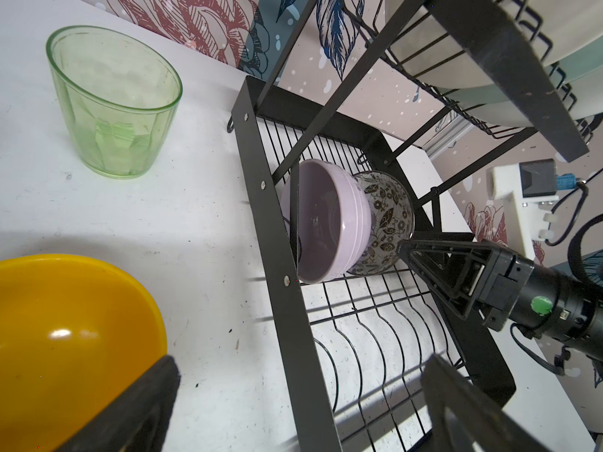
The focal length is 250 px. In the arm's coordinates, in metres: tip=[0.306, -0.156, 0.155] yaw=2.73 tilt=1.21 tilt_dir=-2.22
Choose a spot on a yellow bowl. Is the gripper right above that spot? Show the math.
Yellow bowl: pixel (37, 340)
Where the gripper would land: (195, 404)
Error right in the image ≈ -0.104 m
Error up in the image ≈ 0.026 m
Image right, in the arm's axes = (cos(yaw), sin(yaw)) = (cos(2.73), sin(2.73)) = (-0.916, 0.400)
Image up, in the arm's axes = (-sin(yaw), cos(yaw)) = (-0.400, -0.916)
Move = error right × image right + error up × image up = -0.104 × (-0.916, 0.400) + 0.026 × (-0.400, -0.916) = (0.085, -0.065) m
Target = tip + move = (0.306, -0.156) + (0.085, -0.065) = (0.391, -0.221) m
Distance to move = √(0.085² + (-0.065)²) = 0.107 m
Lined up (within 0.02 m)? 0.107 ≥ 0.02, so no
